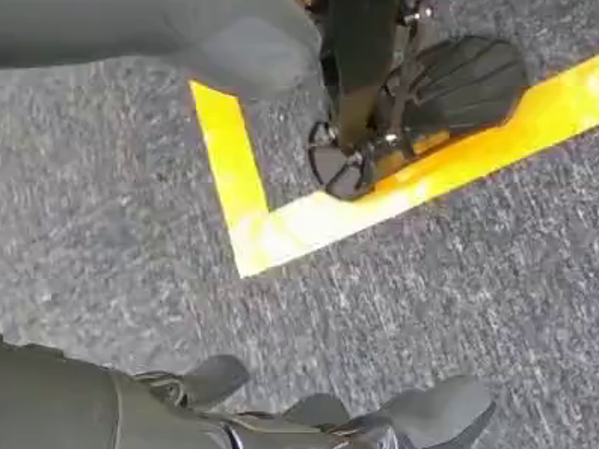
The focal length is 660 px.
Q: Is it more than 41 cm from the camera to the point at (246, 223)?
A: Yes.
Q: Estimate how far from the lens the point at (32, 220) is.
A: 93.4 cm.
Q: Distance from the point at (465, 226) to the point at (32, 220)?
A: 61.2 cm.
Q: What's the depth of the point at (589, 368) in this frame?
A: 59.0 cm.
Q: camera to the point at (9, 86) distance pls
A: 97.9 cm.
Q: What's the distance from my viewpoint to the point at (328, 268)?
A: 72.0 cm.
